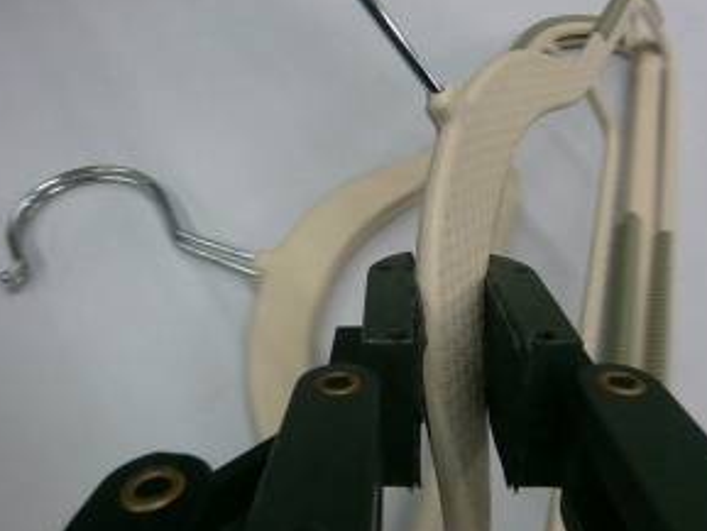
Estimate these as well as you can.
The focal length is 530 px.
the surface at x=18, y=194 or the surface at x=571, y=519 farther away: surface at x=18, y=194
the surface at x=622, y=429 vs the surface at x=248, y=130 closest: surface at x=622, y=429
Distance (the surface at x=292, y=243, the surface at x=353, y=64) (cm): 10.0
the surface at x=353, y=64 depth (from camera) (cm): 23.9
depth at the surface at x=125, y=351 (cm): 16.3
